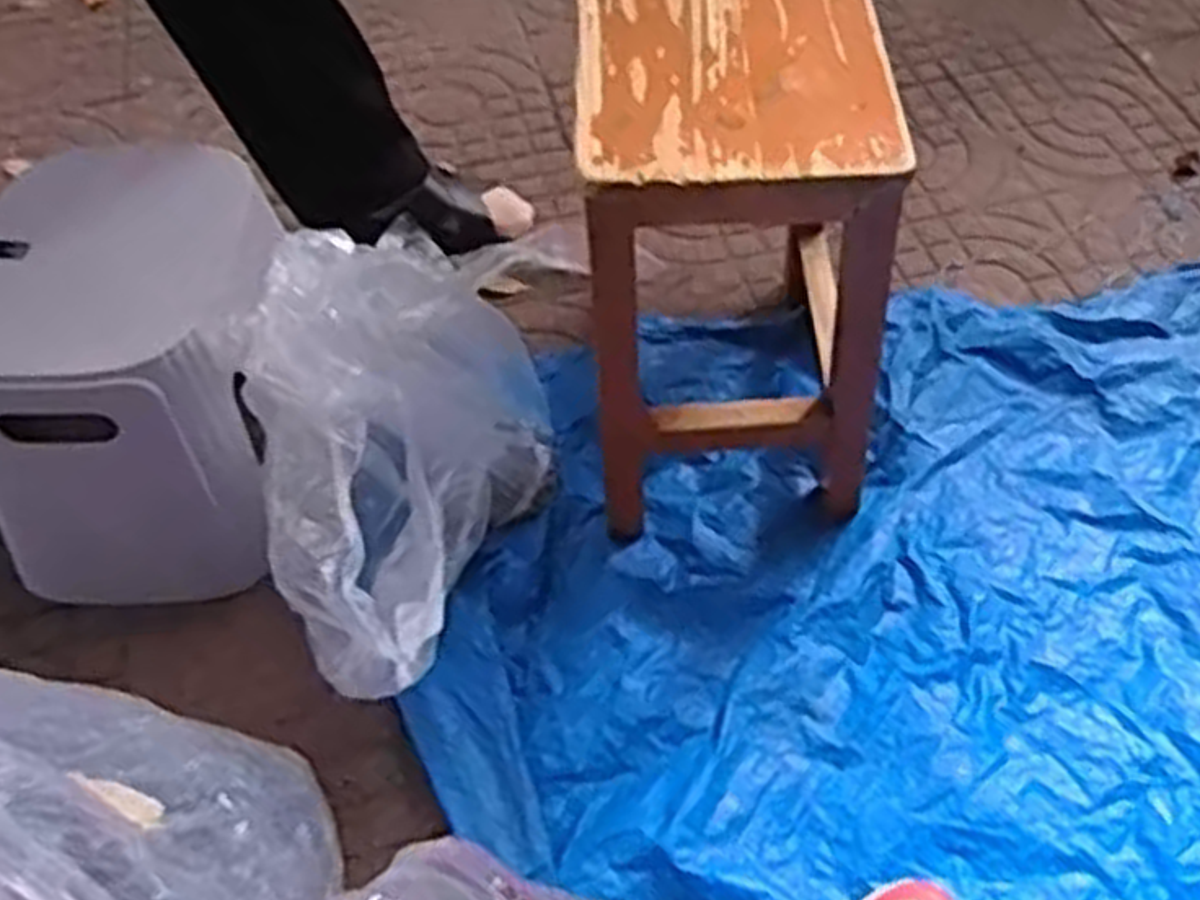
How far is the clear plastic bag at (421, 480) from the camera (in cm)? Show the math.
Endpoints: (397, 233), (397, 696)
Real size: about 35.8 cm
Apparent size = 696 - 233 = 463 px
Focal length: about 1230 px
Distance = focal length * real size / apparent size = 1230 * 35.8 / 463 = 95.1 cm
